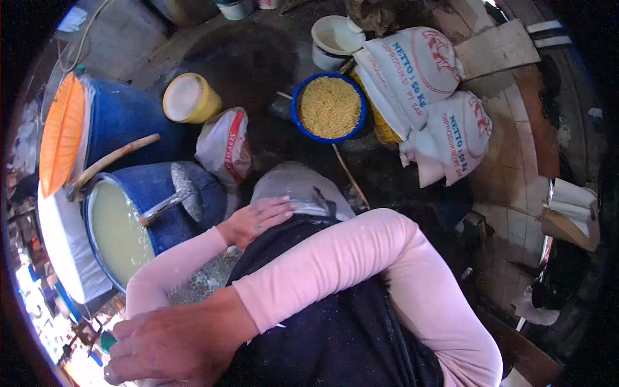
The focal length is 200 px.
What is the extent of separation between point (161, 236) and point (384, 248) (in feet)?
2.26

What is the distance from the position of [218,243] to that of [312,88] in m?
1.09

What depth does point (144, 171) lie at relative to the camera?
63.2 centimetres

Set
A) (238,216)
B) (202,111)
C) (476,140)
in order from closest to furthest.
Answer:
1. (238,216)
2. (476,140)
3. (202,111)

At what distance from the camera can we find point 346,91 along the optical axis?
1.11 m

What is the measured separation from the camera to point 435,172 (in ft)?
3.48

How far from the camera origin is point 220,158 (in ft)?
3.44

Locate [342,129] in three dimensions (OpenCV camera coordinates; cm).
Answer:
(19.7, -42.2, 115.4)

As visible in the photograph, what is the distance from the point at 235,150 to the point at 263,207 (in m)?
0.74

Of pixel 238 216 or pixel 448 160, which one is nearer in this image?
pixel 238 216

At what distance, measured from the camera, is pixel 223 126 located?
1040mm

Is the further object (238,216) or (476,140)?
(476,140)

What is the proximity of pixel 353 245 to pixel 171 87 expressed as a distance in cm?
124.4

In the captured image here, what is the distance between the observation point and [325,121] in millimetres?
1145

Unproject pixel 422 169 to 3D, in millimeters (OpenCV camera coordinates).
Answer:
(726, -186, 1127)

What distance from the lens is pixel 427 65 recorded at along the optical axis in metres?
0.65

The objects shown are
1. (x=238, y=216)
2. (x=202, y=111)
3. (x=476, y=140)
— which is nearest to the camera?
(x=238, y=216)

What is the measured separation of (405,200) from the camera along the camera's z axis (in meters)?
1.48

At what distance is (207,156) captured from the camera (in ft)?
3.31

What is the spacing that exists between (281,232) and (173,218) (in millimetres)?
544

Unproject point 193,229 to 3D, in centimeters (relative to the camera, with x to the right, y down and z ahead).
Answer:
(-56.0, 15.2, 82.0)

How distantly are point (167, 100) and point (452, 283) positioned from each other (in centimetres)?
136.3
